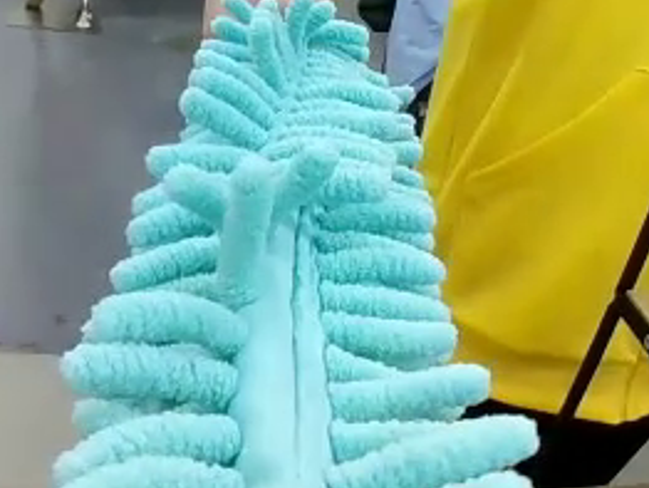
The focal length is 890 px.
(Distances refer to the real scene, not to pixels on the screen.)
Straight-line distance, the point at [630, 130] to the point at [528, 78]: 0.1 m.
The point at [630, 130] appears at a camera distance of 0.7 m.
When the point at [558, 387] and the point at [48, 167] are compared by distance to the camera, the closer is the point at [558, 387].
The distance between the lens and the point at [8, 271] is 2.0 m.
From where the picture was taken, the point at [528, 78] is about 0.7 m away.
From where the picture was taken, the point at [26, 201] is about 2.2 m away.
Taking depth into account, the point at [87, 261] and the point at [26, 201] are 0.3 m apart.
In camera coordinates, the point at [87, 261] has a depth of 2.1 m.
